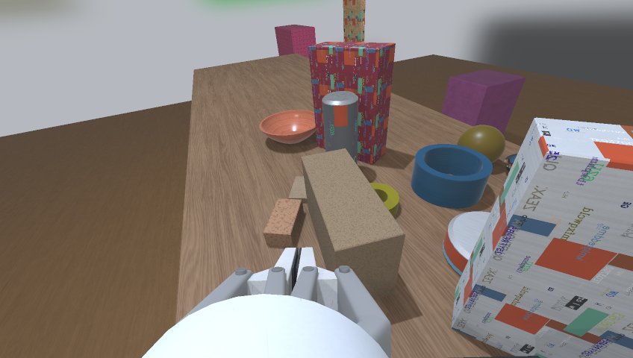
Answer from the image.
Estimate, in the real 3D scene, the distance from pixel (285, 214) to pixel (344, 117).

0.159 m

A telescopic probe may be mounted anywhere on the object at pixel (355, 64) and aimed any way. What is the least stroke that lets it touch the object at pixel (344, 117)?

0.019 m

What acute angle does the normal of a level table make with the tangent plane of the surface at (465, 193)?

0°

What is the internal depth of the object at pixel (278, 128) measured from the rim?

0.036 m

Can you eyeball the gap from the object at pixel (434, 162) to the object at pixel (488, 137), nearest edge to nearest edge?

0.012 m

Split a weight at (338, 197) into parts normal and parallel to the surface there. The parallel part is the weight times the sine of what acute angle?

0°

